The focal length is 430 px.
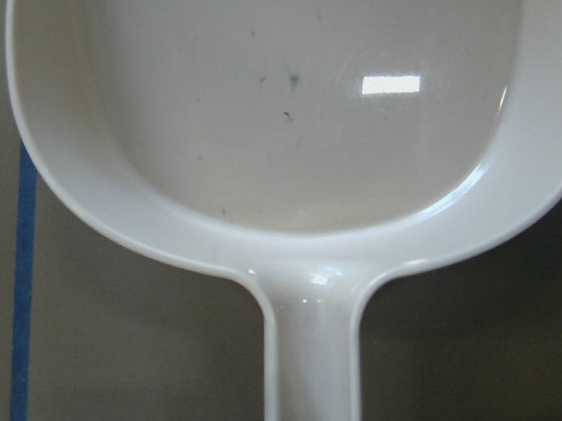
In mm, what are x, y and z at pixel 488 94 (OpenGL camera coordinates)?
(93, 52, -194)

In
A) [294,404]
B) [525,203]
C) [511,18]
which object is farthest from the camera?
[511,18]

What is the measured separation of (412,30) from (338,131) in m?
0.056

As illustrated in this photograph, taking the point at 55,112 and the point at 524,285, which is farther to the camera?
the point at 524,285

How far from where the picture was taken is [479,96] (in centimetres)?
19.4

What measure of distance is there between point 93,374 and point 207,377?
60 mm

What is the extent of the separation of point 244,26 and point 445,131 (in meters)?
0.102

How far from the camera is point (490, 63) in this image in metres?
0.194

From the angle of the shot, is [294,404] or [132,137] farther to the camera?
[132,137]

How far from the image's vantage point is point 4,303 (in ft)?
0.739

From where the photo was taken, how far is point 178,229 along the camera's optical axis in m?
0.181

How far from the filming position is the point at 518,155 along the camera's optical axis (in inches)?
7.10

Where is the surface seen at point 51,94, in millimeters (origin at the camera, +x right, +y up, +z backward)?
(-93, 47, -174)

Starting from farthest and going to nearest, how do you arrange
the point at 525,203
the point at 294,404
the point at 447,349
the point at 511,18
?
the point at 447,349, the point at 511,18, the point at 525,203, the point at 294,404

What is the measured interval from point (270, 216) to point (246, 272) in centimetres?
4.3

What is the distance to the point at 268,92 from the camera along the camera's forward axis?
195 millimetres

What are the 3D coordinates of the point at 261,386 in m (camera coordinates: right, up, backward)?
(-0.010, -0.089, -0.218)

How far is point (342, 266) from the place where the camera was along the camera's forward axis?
16.0cm

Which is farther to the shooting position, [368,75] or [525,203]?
[368,75]

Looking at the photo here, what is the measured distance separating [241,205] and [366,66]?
0.084 meters

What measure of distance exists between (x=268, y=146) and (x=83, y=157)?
7.8cm

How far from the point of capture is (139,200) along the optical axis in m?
0.185

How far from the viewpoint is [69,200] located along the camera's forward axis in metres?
0.157
